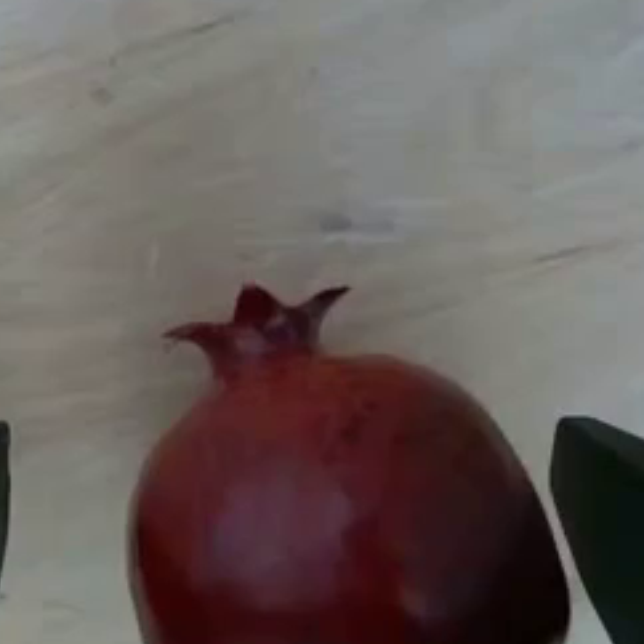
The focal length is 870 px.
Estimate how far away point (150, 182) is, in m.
0.114
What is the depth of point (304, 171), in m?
0.115
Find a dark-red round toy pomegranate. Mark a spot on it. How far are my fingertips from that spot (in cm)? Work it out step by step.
Where the fingertips would meet: pixel (277, 450), depth ≈ 11.0 cm
Dark-red round toy pomegranate: pixel (355, 600), depth ≈ 8.2 cm
Forward = object depth − fingertip depth = 8.2 − 11.0 = -2.8 cm
Right of the fingertips ≈ 0.5 cm
Down from the fingertips ≈ 1.0 cm
Straight-line distance = √(forward² + right² + down²) = √((-2.8)² + 0.5² + 1.0²) = 3.0 cm
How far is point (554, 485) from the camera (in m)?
0.108
